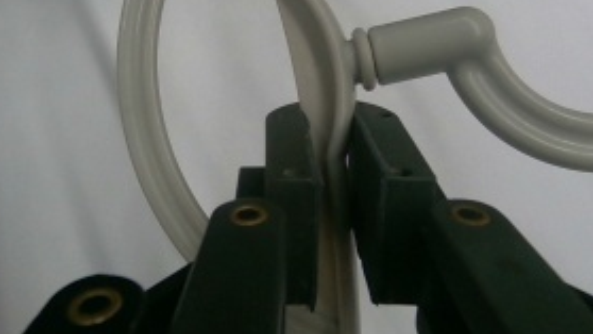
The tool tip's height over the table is 12.5 centimeters.
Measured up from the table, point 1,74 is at 0.0 centimeters.
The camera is 22.8 centimeters above the table.
